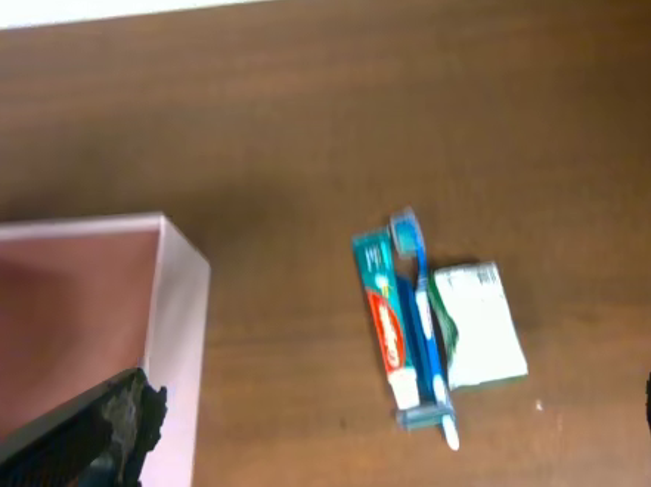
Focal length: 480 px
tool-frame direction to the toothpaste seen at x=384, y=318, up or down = Down
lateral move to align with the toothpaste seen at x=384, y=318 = Right by 0.1 cm
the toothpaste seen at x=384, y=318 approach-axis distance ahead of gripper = 23.4 cm
